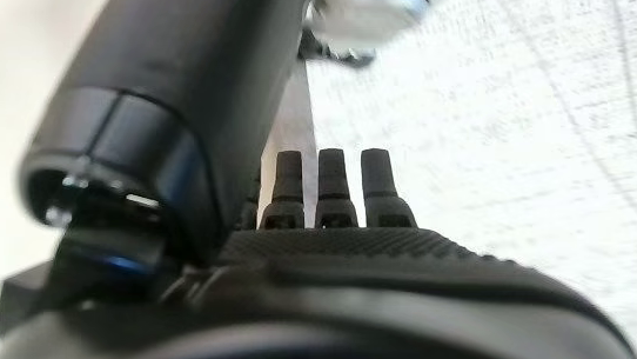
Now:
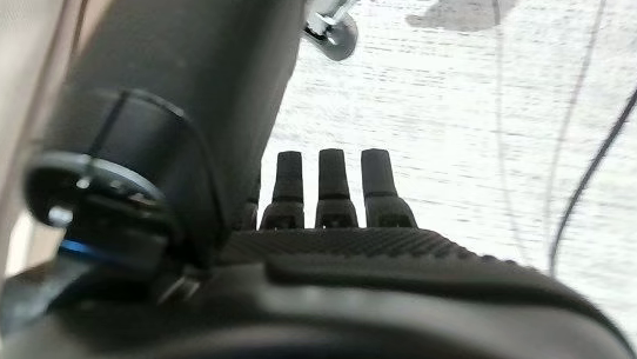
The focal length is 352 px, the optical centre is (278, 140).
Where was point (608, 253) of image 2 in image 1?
out of view
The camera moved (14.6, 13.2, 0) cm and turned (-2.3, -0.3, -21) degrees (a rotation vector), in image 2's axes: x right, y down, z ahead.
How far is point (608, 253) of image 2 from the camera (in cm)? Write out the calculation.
Match in image 1: out of view, so can't triangulate
Depth ≈ 61.1 cm
